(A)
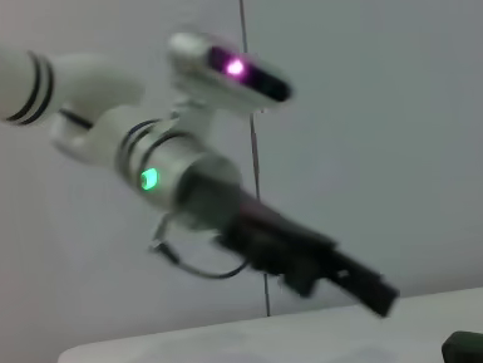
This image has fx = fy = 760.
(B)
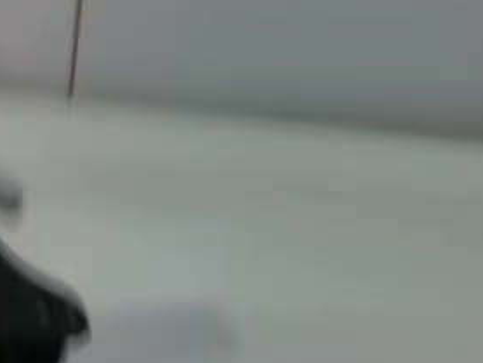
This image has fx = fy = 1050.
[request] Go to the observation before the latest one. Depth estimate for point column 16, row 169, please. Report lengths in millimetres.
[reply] 787
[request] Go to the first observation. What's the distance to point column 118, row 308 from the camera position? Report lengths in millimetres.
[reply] 824
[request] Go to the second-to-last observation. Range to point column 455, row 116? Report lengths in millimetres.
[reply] 864
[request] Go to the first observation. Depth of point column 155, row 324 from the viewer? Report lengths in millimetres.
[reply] 833
